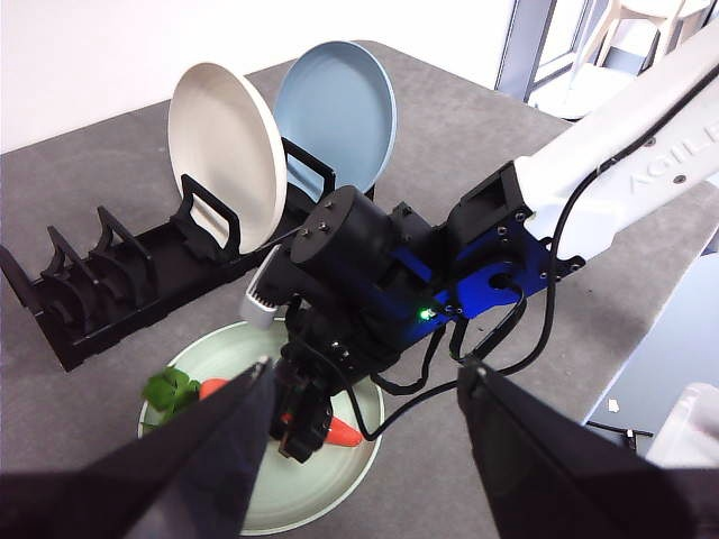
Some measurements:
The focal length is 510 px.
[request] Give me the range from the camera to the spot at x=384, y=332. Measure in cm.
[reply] 34.1
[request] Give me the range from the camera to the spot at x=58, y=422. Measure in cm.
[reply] 44.2
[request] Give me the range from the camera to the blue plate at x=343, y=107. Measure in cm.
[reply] 65.5
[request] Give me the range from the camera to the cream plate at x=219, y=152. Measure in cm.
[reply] 58.2
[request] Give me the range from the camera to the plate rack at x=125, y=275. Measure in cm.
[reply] 53.6
